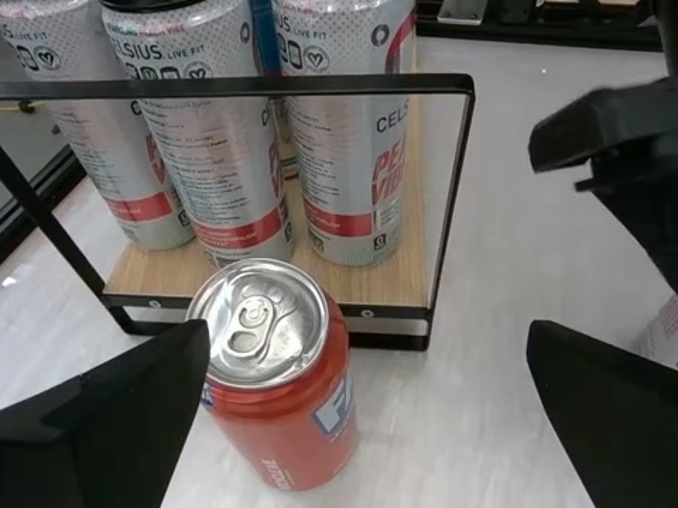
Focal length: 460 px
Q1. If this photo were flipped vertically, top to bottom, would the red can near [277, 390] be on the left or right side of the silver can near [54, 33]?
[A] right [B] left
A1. A

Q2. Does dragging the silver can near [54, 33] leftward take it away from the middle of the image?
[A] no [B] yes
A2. B

